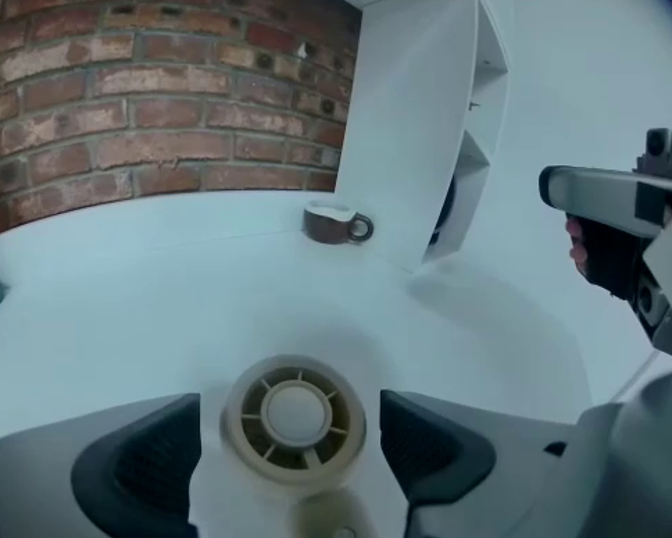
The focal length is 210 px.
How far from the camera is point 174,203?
0.863 feet

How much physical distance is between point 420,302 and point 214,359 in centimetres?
28.0

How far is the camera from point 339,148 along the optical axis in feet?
1.791

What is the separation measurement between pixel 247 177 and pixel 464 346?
48.7 cm

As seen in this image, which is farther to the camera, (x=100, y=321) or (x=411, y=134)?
(x=411, y=134)

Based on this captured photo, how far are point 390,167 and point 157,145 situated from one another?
412mm

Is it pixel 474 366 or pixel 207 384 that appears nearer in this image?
pixel 207 384

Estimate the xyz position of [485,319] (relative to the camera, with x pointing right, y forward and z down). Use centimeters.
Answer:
(25.2, 32.1, 7.7)

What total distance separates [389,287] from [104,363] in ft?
1.176

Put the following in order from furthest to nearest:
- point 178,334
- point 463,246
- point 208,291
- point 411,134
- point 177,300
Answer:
point 463,246
point 411,134
point 208,291
point 177,300
point 178,334

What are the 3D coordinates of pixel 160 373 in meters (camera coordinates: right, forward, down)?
(-0.139, 0.120, 0.082)

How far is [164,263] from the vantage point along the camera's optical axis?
0.241 metres

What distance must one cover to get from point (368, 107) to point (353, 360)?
0.440m

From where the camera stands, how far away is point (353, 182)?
43.3 centimetres

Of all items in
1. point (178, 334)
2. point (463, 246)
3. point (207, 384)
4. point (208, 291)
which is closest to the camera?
point (207, 384)

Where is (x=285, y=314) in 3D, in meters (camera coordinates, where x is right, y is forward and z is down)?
(-0.054, 0.220, 0.050)

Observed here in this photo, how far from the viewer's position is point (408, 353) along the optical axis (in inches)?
8.41

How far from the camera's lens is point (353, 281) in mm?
313

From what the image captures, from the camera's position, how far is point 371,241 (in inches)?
16.87

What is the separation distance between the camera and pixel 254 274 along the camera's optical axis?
271mm

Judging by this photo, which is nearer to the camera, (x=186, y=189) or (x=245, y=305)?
(x=245, y=305)

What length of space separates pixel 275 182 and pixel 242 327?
38.4 centimetres

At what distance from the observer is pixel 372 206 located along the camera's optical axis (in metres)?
0.413
